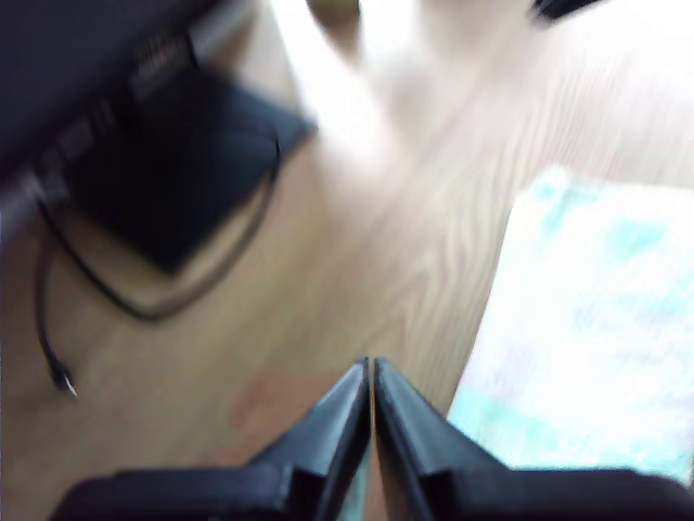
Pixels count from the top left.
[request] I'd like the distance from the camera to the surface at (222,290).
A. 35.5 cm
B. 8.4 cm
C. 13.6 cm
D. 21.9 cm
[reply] A
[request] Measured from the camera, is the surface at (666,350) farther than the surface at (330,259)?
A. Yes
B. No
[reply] B
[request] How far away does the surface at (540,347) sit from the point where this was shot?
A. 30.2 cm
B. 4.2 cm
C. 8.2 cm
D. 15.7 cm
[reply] A
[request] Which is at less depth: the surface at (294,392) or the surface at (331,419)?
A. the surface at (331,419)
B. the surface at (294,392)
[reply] A
